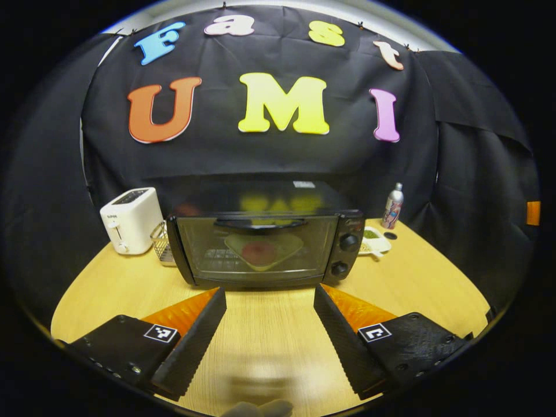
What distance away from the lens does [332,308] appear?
0.335 ft

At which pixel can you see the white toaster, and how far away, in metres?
(131, 220), 0.340 metres

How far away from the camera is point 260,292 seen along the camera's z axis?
326 millimetres

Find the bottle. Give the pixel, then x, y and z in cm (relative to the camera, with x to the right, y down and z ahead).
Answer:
(393, 206), at (38.7, -0.9, 53.4)

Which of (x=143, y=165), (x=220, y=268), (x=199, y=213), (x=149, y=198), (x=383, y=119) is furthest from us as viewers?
(x=383, y=119)

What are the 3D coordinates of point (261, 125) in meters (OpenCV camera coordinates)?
(-0.053, -0.316, 0.565)

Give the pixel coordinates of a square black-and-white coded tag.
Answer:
(160, 333)

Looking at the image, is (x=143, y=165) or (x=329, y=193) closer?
(x=329, y=193)

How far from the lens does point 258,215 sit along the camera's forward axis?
259 mm

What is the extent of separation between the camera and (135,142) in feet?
1.555

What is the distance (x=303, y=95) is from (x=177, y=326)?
74.5 cm

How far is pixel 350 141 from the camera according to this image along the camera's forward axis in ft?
2.064

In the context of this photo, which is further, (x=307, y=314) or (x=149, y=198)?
(x=149, y=198)

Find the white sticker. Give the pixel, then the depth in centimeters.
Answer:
(303, 184), 42.5 centimeters

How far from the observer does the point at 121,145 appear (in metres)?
0.453

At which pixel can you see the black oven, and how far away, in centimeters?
[265, 247], 28.5 centimeters

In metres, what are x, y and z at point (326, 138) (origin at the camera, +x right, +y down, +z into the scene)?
(0.177, -0.288, 0.614)

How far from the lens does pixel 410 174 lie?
71.8cm

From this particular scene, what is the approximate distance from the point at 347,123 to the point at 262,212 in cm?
58.6

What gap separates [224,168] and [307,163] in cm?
28.7

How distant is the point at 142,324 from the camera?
6.0 cm

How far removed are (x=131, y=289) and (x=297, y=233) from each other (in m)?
0.382
